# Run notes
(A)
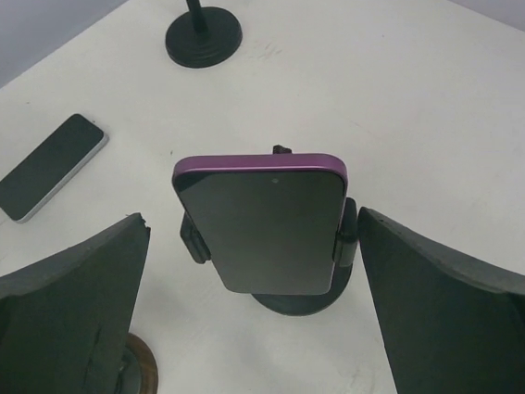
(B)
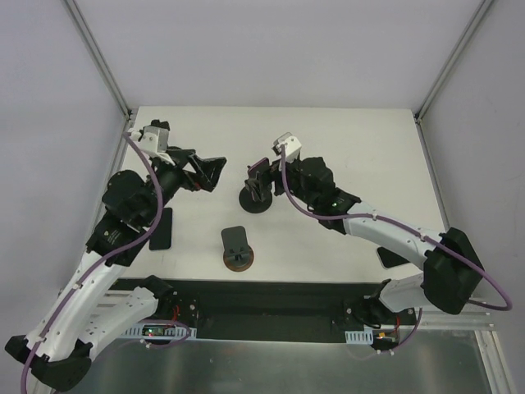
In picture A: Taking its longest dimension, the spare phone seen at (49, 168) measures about 0.144 metres.
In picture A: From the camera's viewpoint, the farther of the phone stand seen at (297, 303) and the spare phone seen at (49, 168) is the spare phone.
